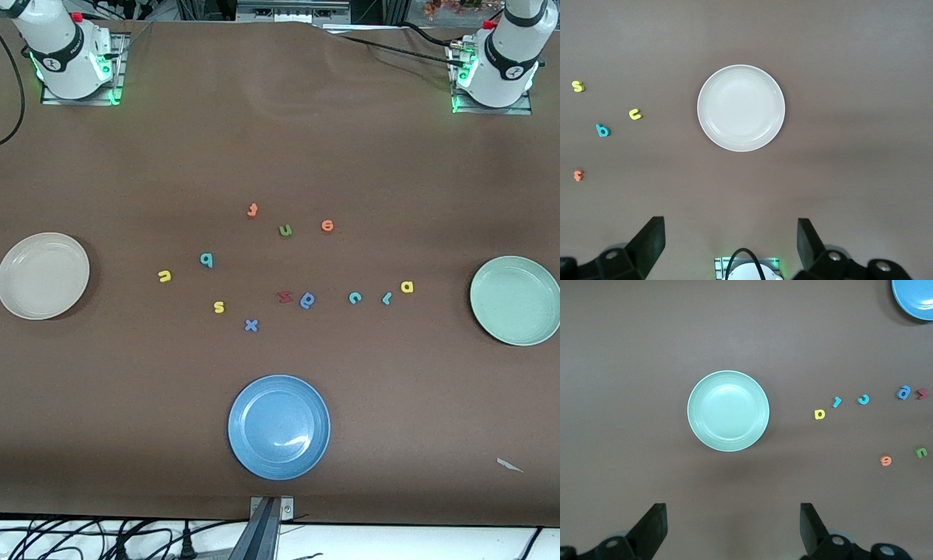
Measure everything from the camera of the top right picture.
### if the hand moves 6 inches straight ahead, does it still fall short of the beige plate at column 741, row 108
Yes

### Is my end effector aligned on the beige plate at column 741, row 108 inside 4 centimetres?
No

